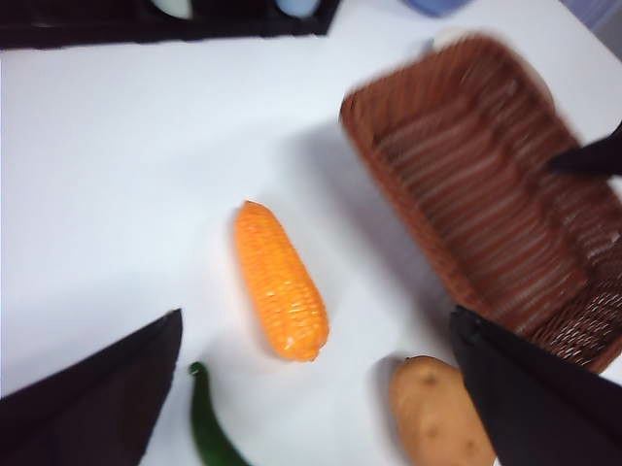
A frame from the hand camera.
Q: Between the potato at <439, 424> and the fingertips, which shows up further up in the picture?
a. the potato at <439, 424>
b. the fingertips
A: b
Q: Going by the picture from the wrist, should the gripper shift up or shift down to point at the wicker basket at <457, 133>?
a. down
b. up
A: b
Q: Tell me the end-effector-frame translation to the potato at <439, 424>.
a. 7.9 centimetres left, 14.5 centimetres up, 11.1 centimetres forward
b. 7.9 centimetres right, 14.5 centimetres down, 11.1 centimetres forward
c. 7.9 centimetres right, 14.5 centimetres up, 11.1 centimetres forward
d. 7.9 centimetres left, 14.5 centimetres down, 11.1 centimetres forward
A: b
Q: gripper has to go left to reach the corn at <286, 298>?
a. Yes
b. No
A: a
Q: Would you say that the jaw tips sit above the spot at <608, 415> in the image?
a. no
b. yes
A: b
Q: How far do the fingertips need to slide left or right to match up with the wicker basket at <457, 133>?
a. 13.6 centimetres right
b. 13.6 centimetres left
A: a
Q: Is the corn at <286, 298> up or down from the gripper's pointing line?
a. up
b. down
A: b
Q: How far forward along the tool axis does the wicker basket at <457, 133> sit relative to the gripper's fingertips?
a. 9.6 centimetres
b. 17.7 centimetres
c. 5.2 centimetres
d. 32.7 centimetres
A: d
